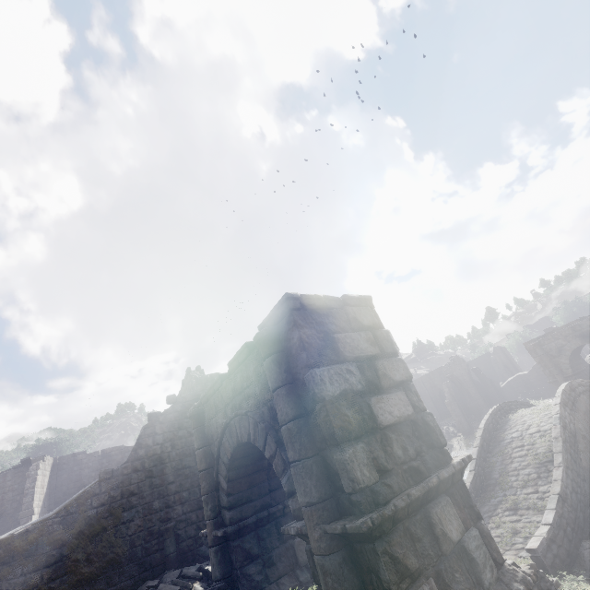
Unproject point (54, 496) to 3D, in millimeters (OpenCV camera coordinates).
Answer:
(-19945, 16729, 24500)

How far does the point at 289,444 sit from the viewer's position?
516 cm

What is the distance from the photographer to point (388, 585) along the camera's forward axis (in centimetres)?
386

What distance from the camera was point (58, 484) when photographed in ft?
82.4

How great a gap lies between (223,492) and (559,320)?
70.1 metres

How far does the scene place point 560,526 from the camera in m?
8.98

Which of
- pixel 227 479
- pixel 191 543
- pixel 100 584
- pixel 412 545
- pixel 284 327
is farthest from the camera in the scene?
pixel 191 543

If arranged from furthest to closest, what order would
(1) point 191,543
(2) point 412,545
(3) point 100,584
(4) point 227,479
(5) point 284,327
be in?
(1) point 191,543 > (3) point 100,584 > (4) point 227,479 > (5) point 284,327 > (2) point 412,545

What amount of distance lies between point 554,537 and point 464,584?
7.22 meters

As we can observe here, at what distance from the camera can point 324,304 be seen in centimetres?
623

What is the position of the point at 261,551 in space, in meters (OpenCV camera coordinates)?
(-0.91, 6.96, 8.00)

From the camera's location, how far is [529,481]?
1187 centimetres

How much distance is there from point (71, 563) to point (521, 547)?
15.1m

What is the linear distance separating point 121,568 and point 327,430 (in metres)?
11.6

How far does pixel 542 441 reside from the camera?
12.9 metres

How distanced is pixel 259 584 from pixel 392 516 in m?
5.90

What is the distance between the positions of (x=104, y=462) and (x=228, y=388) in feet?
91.1

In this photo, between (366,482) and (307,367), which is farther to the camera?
(307,367)

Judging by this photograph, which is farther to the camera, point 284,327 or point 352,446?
point 284,327

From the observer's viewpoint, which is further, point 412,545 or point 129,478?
point 129,478

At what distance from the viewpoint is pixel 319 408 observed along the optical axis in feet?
16.2

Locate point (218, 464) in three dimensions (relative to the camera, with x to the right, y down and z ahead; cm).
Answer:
(-223, 495, 863)

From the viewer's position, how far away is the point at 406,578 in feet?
13.1
